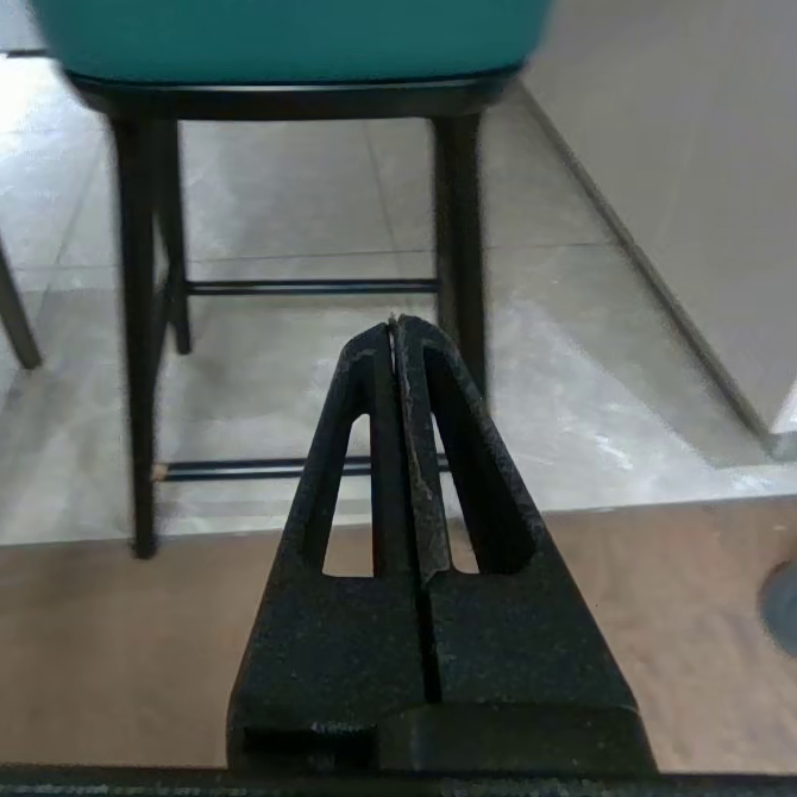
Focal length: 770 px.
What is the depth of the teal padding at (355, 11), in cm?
52.3
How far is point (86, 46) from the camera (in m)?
0.52
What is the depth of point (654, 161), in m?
1.13
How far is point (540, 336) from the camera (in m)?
1.19
